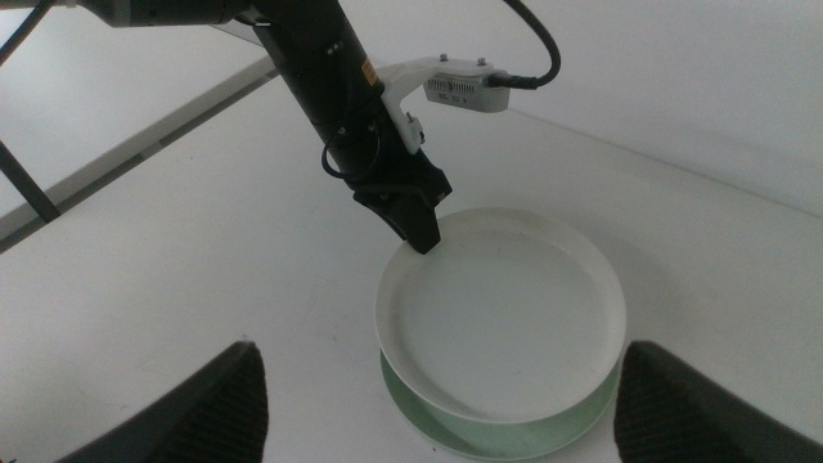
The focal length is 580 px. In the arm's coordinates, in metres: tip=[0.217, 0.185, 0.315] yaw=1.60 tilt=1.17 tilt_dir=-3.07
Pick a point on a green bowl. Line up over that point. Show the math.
Green bowl: pixel (425, 414)
Where the gripper would land: below the image
Offset right in the image ≈ -0.030 m
Offset up in the image ≈ 0.161 m
Image right, in the arm's axes = (cos(yaw), sin(yaw)) = (cos(1.60), sin(1.60)) = (-0.029, 1.000)
Image up, in the arm's axes = (-sin(yaw), cos(yaw)) = (-1.000, -0.029)
Move = offset right * image right + offset up * image up = -0.030 * (-0.029, 1.000) + 0.161 * (-1.000, -0.029) = (-0.160, -0.035) m
Target = tip + move = (0.217, 0.185) + (-0.160, -0.035) = (0.057, 0.150) m
Distance to move = sqrt((-0.160)^2 + (-0.035)^2) = 0.164 m
Lined up already (within 0.02 m)? 0.164 >= 0.02, so no
